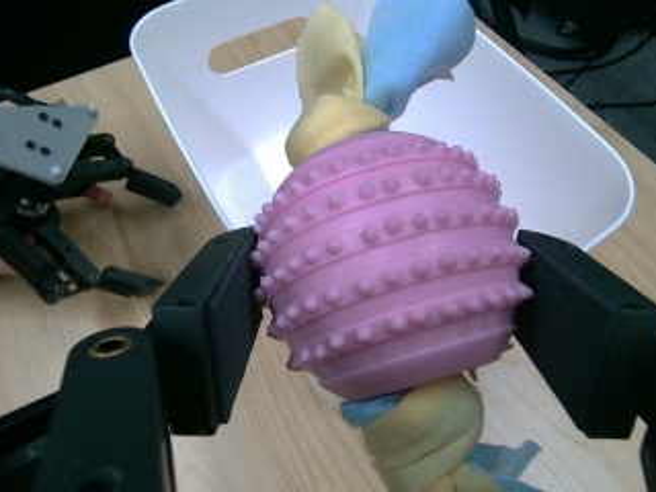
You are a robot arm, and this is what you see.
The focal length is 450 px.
[request] Is the pink knobbly ball located at column 388, row 259 further away from the camera than the point at column 124, row 101?
[reply] No.
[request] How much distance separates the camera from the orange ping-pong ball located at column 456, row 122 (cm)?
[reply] I can't spot any orange ping-pong ball.
[request] distance camera the point at column 638, row 179
In cm, please.
[reply] Approx. 38.6 centimetres.
[request] Which is farther out, the point at column 93, row 154 or the point at column 406, row 372?
[reply] The point at column 93, row 154.
